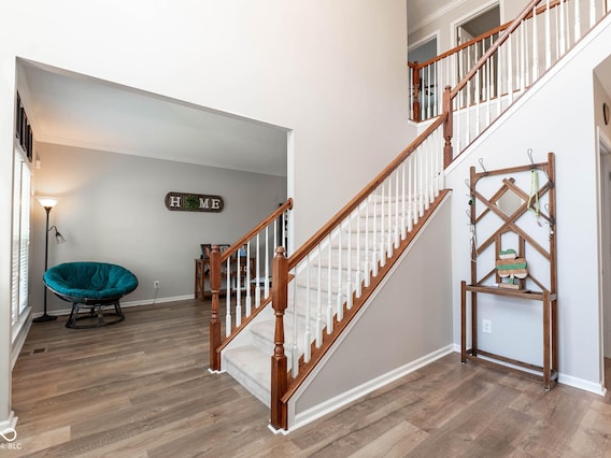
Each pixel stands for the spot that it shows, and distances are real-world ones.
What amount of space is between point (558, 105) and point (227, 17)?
300cm

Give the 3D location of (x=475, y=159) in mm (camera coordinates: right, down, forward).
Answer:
(1714, -696, 3103)

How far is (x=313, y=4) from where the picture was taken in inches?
138

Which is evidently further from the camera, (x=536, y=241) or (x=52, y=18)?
(x=536, y=241)

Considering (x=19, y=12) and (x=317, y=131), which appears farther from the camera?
(x=317, y=131)

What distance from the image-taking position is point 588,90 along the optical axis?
2435mm

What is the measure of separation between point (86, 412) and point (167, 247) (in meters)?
3.87

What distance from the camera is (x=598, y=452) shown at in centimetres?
168

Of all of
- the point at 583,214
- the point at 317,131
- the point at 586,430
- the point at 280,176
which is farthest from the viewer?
the point at 280,176

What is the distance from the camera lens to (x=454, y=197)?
3.27m

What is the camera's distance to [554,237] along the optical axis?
254 centimetres

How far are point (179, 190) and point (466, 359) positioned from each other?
5266 mm

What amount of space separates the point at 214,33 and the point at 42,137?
141 inches

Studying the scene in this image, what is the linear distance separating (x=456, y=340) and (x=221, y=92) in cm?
335

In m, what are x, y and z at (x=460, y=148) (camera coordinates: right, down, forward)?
(1.92, -0.99, 3.83)

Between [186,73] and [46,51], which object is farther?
[186,73]

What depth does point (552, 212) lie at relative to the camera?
254 centimetres

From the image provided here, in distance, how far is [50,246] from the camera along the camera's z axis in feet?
15.8

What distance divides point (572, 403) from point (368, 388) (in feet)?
4.72

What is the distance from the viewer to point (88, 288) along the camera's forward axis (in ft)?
15.4

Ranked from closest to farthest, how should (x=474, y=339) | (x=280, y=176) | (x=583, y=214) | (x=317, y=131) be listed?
(x=583, y=214), (x=474, y=339), (x=317, y=131), (x=280, y=176)

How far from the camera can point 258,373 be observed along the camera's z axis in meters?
2.39

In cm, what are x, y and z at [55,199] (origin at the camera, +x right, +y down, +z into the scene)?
(-359, -43, 467)
